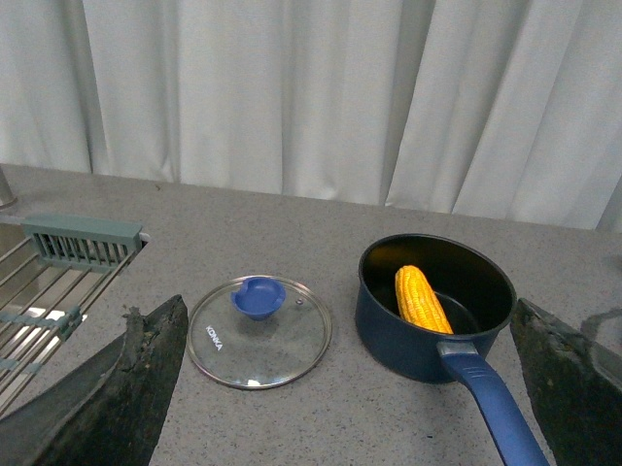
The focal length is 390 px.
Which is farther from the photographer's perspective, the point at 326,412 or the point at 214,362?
the point at 214,362

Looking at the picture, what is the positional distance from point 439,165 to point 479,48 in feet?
0.626

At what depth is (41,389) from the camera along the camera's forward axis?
14.98 inches

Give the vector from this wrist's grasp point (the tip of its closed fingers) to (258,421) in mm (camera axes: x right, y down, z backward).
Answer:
(-60, 154, -262)

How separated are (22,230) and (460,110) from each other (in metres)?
0.753

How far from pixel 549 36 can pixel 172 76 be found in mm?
581

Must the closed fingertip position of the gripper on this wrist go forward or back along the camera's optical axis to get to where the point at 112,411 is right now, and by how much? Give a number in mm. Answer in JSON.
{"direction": "back", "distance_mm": 35}

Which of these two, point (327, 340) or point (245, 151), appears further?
point (245, 151)

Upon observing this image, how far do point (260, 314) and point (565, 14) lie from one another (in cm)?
56.8

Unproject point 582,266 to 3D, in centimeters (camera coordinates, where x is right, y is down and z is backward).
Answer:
(43.2, 4.3, -61.1)

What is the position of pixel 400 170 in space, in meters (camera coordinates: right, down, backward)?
(0.157, -0.120, -0.674)

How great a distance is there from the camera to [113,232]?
23.91 inches

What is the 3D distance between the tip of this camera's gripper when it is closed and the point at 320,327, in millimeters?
376

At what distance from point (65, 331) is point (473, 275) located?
51.0 centimetres

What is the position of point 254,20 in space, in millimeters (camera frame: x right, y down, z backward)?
(-85, -328, -578)

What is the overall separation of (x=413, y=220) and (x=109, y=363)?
662mm

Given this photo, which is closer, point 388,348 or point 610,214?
point 388,348

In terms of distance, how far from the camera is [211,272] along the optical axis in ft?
1.786

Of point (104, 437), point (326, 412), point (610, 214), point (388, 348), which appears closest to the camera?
point (104, 437)

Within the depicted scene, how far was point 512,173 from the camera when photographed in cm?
65.7

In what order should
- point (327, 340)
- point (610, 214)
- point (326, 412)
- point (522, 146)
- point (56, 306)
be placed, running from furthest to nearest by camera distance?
point (610, 214) → point (522, 146) → point (56, 306) → point (327, 340) → point (326, 412)

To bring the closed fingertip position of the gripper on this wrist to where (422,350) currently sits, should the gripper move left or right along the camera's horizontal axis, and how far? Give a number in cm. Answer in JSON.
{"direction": "right", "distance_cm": 9.9}

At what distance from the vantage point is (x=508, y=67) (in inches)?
22.05

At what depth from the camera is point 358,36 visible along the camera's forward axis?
0.569m

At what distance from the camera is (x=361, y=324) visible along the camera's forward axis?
0.448 metres

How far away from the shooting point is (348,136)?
65.7 centimetres

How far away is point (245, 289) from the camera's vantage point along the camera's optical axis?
44.1cm
